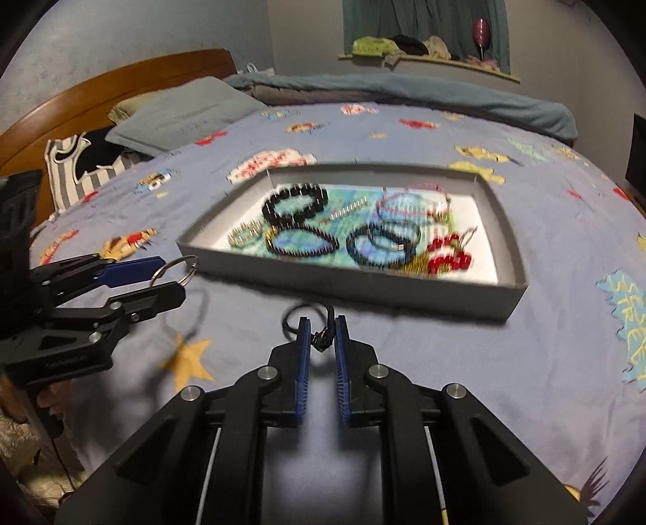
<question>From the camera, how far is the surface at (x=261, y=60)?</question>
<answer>About 159.7 centimeters.</answer>
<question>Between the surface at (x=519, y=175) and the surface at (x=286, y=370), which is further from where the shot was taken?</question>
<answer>The surface at (x=519, y=175).</answer>
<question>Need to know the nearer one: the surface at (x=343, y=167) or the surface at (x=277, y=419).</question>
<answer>The surface at (x=277, y=419).</answer>
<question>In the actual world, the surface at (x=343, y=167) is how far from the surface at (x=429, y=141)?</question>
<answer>About 30.4 centimeters.</answer>
